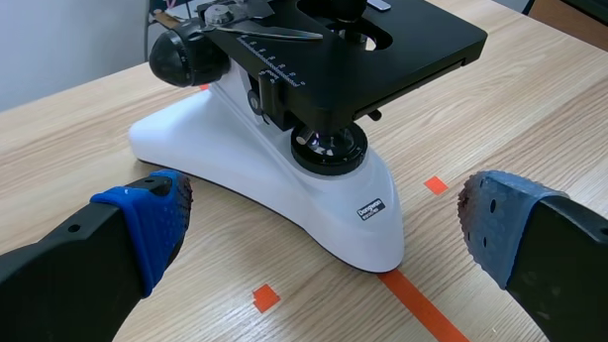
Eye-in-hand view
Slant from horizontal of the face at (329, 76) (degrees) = 1
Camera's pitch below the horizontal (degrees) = 48
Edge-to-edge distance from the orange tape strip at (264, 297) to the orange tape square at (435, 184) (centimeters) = 20
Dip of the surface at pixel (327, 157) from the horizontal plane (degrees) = 28
